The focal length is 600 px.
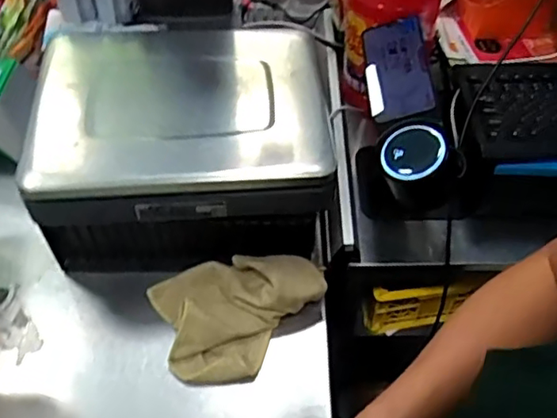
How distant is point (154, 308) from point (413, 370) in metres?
0.411

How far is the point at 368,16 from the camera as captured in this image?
79.7 cm

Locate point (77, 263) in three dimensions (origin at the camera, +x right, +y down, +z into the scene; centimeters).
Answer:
(-24.7, 6.8, 76.5)

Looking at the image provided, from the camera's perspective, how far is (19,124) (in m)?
0.826

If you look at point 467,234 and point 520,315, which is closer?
point 520,315

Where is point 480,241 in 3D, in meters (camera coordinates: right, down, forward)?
(0.263, 0.042, 0.758)

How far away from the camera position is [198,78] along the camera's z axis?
727 mm

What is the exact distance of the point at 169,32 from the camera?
796mm

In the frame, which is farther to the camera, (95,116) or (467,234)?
(467,234)

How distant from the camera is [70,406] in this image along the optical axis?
2.253 feet

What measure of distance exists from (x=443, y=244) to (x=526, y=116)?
19.1 cm

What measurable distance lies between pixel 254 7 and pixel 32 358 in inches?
24.14

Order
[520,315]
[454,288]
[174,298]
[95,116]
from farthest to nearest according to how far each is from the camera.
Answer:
[454,288], [174,298], [95,116], [520,315]

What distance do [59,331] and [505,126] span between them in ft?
1.902

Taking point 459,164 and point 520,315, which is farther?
point 459,164

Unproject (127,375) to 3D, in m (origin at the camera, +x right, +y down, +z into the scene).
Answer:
(-0.171, 0.190, 0.699)

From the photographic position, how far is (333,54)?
963 millimetres

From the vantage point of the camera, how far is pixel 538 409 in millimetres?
260

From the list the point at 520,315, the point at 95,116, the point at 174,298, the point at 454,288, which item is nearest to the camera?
the point at 520,315

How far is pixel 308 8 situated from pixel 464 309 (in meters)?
0.856

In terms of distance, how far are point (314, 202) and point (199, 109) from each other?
0.549ft

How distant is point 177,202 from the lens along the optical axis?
64.7cm

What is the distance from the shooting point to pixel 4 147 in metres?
0.859
